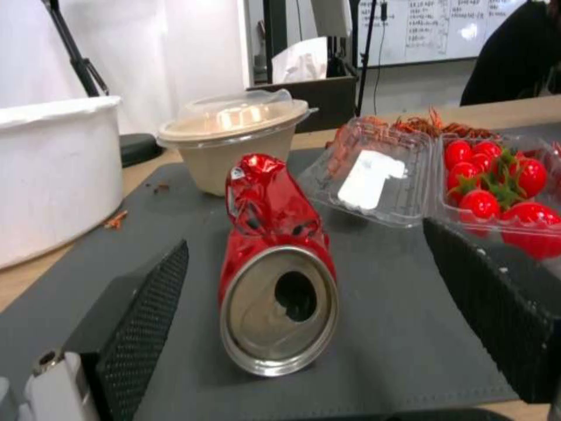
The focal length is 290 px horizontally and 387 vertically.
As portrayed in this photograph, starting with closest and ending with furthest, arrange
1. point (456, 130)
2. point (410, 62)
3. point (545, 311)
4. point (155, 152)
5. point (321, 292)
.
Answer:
point (545, 311) < point (321, 292) < point (456, 130) < point (155, 152) < point (410, 62)

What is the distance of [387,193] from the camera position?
254 millimetres

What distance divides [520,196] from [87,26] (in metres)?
0.776

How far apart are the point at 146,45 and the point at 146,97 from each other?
0.084 m

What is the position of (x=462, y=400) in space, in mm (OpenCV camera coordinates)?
(78, 60, 121)

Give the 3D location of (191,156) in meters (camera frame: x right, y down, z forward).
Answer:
(-0.093, -0.044, 0.302)

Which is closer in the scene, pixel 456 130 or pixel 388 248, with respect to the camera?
pixel 388 248

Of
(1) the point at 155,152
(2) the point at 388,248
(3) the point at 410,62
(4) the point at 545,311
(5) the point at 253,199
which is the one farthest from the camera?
(3) the point at 410,62

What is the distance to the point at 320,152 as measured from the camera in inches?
18.18

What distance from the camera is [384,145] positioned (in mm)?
353

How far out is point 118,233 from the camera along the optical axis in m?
0.279

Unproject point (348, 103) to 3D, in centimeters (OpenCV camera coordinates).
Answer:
(14.6, -17.3, 60.8)

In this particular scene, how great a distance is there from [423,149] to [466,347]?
22.5 centimetres

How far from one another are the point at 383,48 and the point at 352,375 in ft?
8.631

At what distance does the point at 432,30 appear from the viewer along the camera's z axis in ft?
7.807

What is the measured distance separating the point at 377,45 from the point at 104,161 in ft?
8.245

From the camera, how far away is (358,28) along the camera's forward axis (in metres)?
2.319

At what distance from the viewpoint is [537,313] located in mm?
66

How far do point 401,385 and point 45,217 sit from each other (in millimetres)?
289

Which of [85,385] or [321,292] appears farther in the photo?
[321,292]

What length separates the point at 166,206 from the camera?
12.94 inches

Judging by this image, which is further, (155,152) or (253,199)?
(155,152)

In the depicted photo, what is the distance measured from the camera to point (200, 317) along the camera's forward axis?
0.176 m
